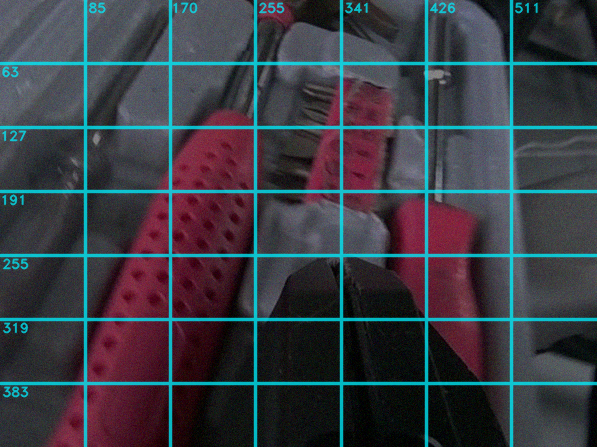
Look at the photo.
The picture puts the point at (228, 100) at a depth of 0.13 m.
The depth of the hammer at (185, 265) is 0.10 m.
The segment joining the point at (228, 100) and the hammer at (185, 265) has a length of 0.05 m.
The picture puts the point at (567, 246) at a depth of 0.29 m.
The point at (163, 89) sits 0.13 m from the camera.
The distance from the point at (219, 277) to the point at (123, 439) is 0.04 m.
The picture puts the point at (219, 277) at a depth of 0.10 m.
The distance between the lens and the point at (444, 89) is 0.17 m.
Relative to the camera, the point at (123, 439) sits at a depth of 0.08 m.
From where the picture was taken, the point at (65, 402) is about 0.09 m away.
